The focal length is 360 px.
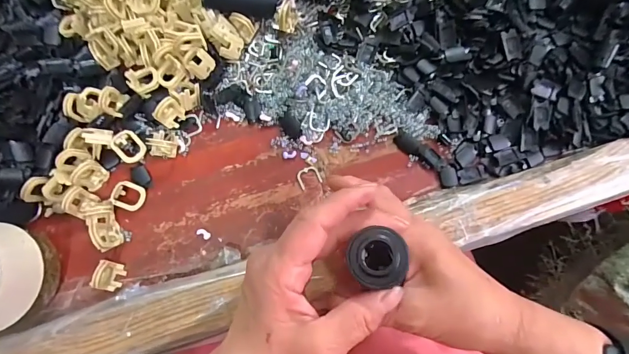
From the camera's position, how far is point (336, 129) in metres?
0.315

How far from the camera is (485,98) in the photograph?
31.1 centimetres

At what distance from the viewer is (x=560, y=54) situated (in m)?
0.304

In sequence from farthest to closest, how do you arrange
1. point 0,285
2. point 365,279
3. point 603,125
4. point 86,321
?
point 603,125, point 86,321, point 0,285, point 365,279

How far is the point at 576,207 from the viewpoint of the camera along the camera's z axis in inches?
11.62

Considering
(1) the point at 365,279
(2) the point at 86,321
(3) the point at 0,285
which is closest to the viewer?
(1) the point at 365,279

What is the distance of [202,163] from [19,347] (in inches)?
7.41

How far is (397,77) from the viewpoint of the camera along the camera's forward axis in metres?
0.317

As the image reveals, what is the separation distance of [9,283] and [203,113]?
181 mm

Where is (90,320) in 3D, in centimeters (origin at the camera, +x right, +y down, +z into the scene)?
(-16.6, 10.7, 26.7)

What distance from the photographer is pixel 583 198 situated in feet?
0.969

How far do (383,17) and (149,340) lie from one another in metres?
0.329

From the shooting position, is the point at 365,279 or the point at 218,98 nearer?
the point at 365,279

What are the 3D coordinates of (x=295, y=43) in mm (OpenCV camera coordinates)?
(-17, -120, 326)

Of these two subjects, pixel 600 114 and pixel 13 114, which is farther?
pixel 600 114

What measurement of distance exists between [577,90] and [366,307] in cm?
26.7

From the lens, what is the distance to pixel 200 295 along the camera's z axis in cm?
27.3

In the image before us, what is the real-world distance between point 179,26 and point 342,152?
0.183 m

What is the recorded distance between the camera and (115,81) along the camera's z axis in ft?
1.041

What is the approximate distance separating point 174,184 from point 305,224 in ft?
0.563

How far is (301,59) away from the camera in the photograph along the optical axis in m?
0.317

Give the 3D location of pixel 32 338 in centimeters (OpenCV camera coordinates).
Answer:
(-20.8, 11.9, 26.5)

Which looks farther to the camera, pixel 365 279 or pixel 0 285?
pixel 0 285
